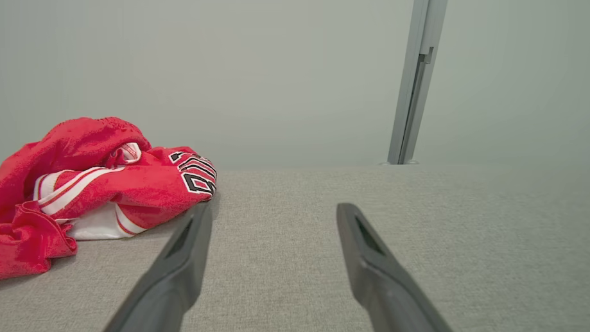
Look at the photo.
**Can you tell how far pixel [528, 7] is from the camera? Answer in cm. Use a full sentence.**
The range from the camera to pixel [528, 7] is 64.2 centimetres.

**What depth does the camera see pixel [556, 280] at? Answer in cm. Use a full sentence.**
From the lens, pixel [556, 280] is about 25.4 centimetres away.

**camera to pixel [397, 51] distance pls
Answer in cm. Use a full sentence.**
From the viewpoint of this photo, pixel [397, 51] is 66.2 centimetres away.

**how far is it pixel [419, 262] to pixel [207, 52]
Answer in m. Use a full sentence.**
The distance separating pixel [419, 262] and pixel [207, 52] is roughly 0.547 metres.

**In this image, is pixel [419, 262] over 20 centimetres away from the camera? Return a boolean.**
True

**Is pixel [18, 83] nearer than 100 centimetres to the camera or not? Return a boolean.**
True

